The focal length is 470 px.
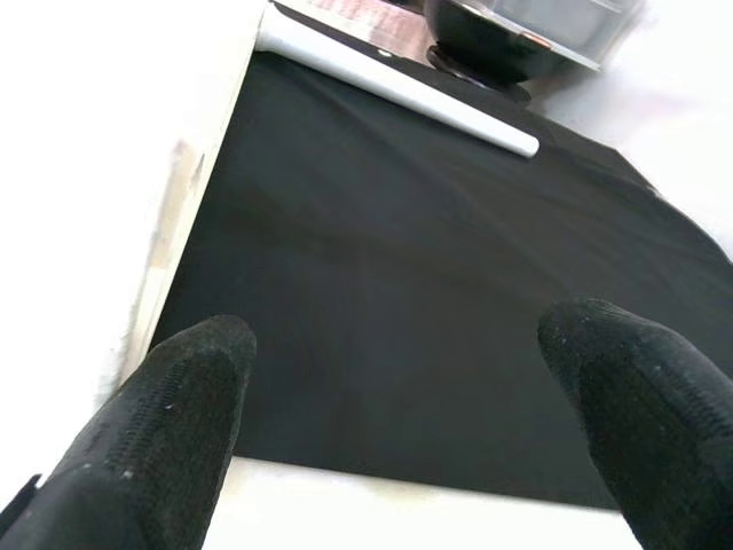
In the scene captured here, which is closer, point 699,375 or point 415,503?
point 699,375

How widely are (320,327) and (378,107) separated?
33.6 centimetres

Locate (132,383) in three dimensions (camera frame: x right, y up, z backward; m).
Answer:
(-0.036, -0.016, -0.070)

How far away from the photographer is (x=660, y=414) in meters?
0.066

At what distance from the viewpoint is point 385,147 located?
44.4cm

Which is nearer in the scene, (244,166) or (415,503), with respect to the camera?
(415,503)

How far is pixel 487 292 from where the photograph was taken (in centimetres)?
33.9

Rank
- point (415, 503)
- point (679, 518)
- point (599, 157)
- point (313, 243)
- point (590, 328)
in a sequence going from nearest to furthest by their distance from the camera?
point (679, 518), point (590, 328), point (415, 503), point (313, 243), point (599, 157)

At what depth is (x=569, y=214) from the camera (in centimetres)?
53.8

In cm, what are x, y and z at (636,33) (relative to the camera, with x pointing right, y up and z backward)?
(53.8, 49.1, -95.7)

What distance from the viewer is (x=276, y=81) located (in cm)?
44.6

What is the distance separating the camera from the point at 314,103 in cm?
44.6

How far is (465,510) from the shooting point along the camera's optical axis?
0.210 meters

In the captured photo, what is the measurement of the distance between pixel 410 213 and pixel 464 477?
0.692ft

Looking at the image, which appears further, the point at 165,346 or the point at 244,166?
the point at 244,166

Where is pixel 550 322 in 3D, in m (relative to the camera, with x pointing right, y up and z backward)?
(0.037, -0.010, -0.098)

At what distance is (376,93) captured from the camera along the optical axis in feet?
1.711

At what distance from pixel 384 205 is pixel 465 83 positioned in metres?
0.492

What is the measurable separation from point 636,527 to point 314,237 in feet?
0.809

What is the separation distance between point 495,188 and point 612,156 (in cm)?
47.1

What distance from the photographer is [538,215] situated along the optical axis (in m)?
0.493

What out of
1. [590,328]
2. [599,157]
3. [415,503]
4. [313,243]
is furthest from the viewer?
[599,157]
